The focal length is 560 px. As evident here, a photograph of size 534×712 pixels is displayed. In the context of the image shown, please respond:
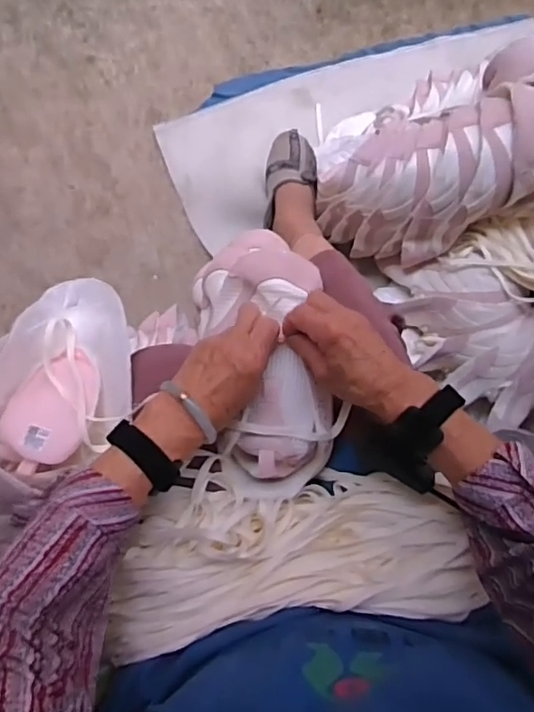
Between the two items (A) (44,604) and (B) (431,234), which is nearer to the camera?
(A) (44,604)

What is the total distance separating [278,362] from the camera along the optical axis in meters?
0.521

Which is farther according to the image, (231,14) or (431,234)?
(231,14)

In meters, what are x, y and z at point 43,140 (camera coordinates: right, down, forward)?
(-0.415, -0.400, 1.036)

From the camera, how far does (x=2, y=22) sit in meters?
1.114

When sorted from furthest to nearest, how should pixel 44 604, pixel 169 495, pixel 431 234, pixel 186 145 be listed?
pixel 186 145 > pixel 431 234 > pixel 169 495 > pixel 44 604

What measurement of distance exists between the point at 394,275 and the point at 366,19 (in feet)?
1.824

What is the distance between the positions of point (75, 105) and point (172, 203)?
27.9 cm

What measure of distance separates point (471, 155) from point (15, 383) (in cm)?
63.0

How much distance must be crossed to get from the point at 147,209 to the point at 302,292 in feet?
1.902

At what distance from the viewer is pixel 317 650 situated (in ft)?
1.301

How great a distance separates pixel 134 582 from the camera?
1.618ft

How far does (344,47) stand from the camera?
108.1 centimetres

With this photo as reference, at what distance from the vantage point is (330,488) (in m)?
0.558

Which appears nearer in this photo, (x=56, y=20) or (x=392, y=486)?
(x=392, y=486)

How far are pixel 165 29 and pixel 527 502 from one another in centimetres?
108.9

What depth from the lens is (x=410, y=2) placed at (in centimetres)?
111.5

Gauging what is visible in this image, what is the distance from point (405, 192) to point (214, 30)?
0.584 meters

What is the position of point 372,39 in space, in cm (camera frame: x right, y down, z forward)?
(20.6, -61.7, 108.8)

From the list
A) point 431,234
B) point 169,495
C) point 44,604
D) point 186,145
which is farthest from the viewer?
point 186,145

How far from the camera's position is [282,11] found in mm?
1103

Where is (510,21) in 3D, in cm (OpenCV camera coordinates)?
(47.7, -65.6, 109.4)

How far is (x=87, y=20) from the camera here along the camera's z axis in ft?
3.630
